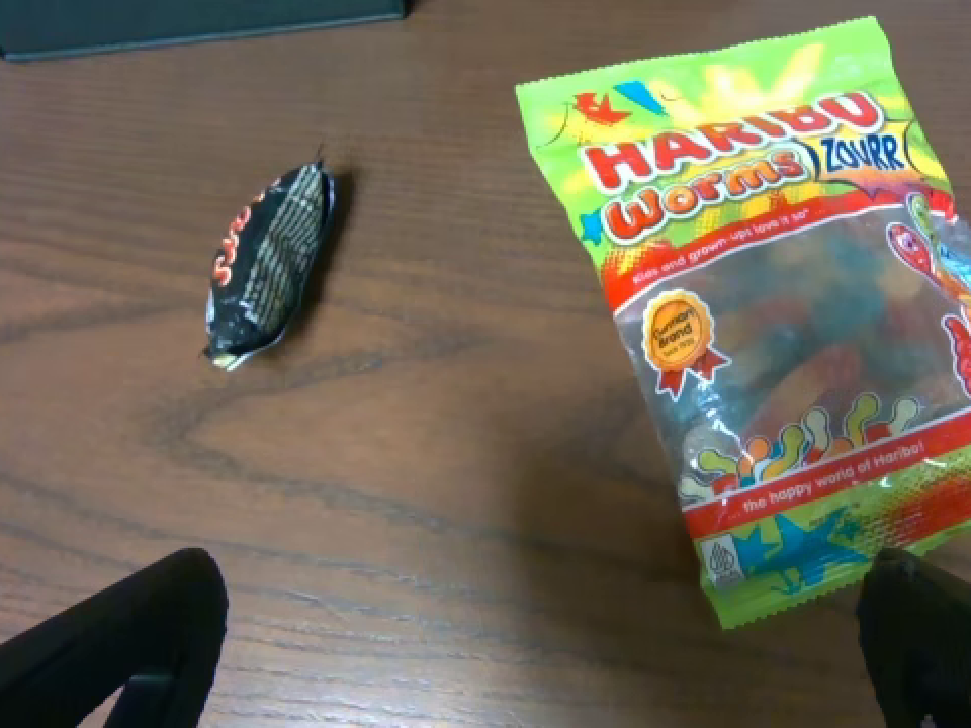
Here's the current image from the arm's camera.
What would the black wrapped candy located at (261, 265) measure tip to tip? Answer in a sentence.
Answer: End to end, the black wrapped candy located at (261, 265) spans about 0.073 meters.
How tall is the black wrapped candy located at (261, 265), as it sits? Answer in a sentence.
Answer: The black wrapped candy located at (261, 265) rises 0.026 meters from the work surface.
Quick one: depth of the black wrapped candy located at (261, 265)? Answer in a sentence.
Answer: The black wrapped candy located at (261, 265) has a depth from the camera of 0.213 meters.
